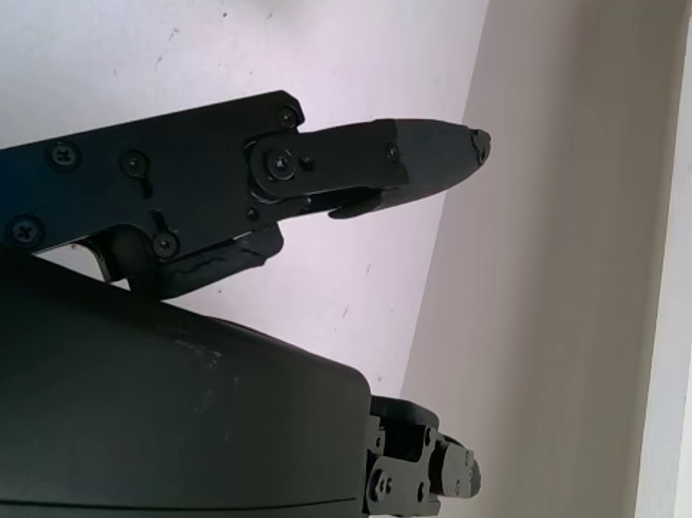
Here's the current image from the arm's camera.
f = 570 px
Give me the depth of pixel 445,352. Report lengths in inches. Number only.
28
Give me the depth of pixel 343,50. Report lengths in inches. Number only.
16
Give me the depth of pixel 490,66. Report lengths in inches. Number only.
31
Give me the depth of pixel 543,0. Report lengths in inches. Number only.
32
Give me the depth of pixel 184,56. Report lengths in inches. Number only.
10
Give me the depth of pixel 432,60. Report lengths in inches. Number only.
24
